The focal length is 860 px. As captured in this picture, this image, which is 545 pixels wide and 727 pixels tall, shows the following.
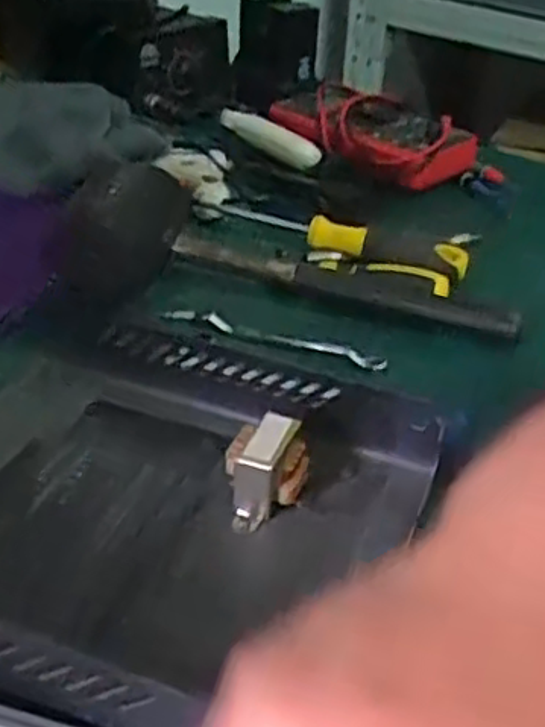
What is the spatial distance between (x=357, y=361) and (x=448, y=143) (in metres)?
0.27

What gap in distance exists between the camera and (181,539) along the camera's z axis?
37.6 cm

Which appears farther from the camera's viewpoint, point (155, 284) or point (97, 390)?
point (155, 284)

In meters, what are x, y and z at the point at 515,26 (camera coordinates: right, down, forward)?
(0.429, -0.595, 1.491)

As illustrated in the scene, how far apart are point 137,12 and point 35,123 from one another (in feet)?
0.48

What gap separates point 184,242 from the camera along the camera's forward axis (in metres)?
0.55

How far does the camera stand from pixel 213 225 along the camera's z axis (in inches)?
25.01

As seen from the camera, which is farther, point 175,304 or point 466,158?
point 466,158

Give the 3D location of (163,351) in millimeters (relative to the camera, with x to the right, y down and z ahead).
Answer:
(-55, -6, 443)

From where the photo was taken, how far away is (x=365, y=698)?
0.486ft

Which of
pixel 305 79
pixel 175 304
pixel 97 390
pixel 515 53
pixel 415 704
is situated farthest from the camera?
pixel 515 53

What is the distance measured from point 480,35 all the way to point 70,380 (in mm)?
1375

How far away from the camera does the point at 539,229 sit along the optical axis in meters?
0.69

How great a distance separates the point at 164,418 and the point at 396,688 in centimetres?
30.3

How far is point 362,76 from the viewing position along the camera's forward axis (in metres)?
1.78

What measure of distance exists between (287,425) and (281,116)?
0.48 metres

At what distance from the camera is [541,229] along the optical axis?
0.69m

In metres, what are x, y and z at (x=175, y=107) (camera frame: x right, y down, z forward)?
(-0.087, -0.233, 0.788)

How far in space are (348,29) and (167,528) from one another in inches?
59.04

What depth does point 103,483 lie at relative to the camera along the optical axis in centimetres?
40.1

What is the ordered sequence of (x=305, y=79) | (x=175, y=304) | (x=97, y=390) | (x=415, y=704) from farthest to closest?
1. (x=305, y=79)
2. (x=175, y=304)
3. (x=97, y=390)
4. (x=415, y=704)

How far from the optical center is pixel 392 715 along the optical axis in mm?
145
